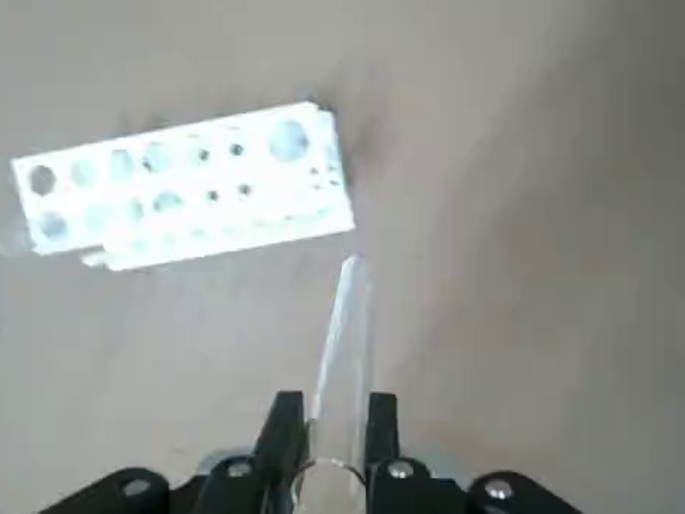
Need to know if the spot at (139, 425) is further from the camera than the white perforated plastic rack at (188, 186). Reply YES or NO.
YES
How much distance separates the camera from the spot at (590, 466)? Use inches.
20.0 inches
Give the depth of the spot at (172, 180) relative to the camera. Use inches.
16.0 inches
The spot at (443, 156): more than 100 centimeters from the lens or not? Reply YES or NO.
NO
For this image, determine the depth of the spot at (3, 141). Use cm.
51.8 centimeters
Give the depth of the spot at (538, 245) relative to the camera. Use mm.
477 millimeters
